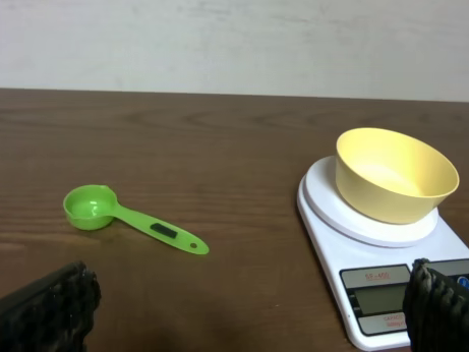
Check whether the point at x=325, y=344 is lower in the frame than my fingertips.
yes
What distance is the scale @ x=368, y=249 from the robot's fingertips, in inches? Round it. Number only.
9
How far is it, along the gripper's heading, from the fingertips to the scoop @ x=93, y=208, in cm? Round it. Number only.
20
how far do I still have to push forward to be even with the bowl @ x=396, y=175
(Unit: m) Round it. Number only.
0.26
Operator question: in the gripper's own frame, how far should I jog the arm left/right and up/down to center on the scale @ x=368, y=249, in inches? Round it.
right: 4; down: 5
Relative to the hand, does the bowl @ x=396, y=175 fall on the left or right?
right
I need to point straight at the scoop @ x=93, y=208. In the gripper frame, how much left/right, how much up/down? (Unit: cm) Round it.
left: 16; down: 10
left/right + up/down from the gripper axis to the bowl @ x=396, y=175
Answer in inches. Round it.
right: 6; down: 4
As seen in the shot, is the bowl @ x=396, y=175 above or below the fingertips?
above
